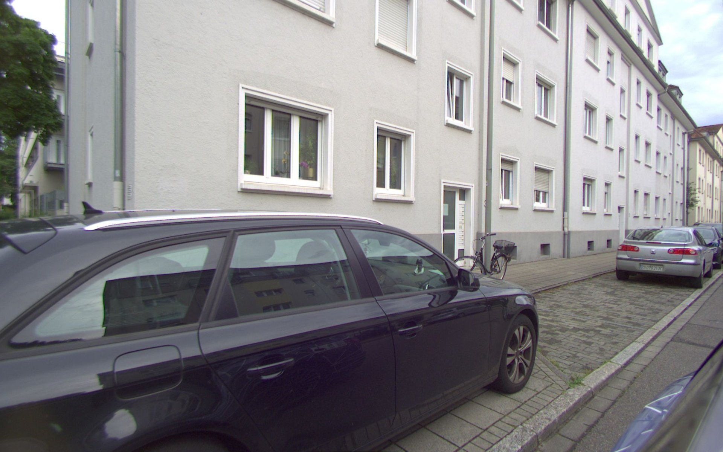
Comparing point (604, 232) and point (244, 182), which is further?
point (604, 232)

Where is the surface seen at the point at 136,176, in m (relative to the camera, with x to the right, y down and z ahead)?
(-2.89, -0.57, 4.91)

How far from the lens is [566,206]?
1466cm

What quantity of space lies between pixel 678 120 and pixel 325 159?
3618cm

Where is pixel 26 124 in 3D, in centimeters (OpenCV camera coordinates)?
(-1240, -350, 1405)

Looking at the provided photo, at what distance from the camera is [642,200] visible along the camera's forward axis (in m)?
22.0

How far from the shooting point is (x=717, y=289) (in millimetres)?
8598

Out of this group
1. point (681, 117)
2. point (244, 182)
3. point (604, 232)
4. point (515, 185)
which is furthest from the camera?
point (681, 117)

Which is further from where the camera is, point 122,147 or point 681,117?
point 681,117

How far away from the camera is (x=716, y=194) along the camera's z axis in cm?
4894

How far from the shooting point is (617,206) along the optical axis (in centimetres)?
1859

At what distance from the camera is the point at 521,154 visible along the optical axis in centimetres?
1212

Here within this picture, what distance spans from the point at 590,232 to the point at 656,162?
44.6 feet

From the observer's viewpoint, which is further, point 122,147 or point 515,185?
point 515,185

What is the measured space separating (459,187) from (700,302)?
550cm

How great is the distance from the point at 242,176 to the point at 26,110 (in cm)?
1352

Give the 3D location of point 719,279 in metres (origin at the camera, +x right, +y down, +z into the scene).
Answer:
(9.71, 1.49, 10.01)

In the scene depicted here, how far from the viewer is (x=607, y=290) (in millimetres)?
8130

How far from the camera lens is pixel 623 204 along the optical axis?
19774 mm

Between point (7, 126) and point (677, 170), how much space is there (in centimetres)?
4313

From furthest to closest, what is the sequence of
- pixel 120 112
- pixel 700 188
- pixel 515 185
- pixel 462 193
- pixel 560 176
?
pixel 700 188
pixel 560 176
pixel 515 185
pixel 462 193
pixel 120 112

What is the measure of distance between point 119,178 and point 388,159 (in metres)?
5.14

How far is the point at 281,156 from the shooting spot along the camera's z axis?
22.9 feet
